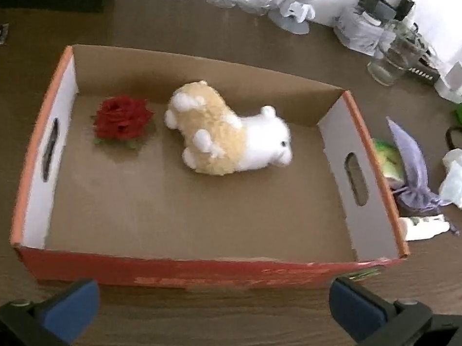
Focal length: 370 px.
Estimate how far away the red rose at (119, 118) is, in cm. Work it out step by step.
Actual size ≈ 5.7 cm
Edge pixels: (95, 114), (149, 124)
Size in pixels = sqrt((149 - 95)^2 + (124 - 114)^2) = 55 px
Depth = focal length * actual size / size in pixels = 370 * 5.7 / 55 = 38.3 cm
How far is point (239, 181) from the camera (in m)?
0.39
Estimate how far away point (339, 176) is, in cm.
41.8
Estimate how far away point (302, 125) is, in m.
0.47
